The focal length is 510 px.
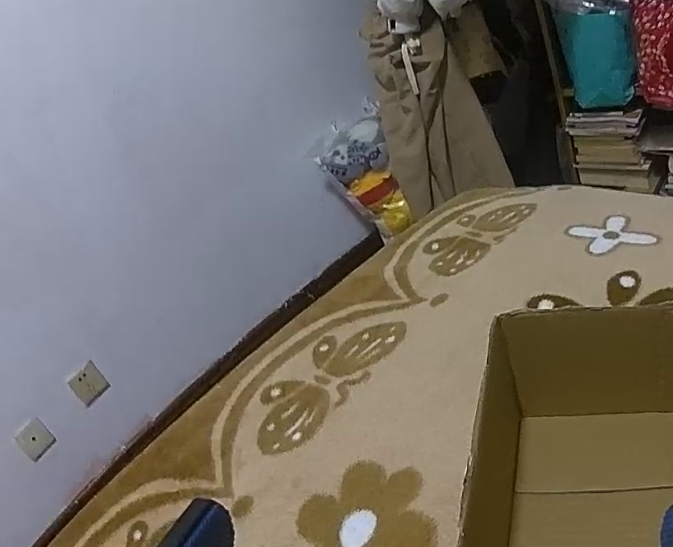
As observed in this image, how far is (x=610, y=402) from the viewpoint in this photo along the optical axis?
12.54 inches

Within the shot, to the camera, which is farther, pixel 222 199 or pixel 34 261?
pixel 222 199

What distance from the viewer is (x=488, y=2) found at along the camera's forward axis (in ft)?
3.758

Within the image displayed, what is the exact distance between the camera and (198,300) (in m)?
1.278

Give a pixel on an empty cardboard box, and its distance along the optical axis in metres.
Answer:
[608,461], 0.295 metres

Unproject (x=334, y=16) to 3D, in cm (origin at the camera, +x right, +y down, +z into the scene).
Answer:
(-4.2, -75.0, 136.0)

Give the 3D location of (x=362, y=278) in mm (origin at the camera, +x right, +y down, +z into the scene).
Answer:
(33, 7, 663)

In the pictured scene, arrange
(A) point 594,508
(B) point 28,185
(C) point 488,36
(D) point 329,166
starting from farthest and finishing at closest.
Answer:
(D) point 329,166 → (C) point 488,36 → (B) point 28,185 → (A) point 594,508

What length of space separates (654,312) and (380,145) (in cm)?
115.0

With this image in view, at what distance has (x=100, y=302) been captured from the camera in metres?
1.134

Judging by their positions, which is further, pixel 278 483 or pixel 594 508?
pixel 278 483

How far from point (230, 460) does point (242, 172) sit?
95.3 centimetres

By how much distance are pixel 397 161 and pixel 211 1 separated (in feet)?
2.197

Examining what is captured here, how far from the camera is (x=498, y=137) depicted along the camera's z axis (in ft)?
4.278

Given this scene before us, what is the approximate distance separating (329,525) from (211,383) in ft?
3.349

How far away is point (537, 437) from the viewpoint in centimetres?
33.8

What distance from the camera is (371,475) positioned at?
0.375m

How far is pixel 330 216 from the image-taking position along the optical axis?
4.788ft
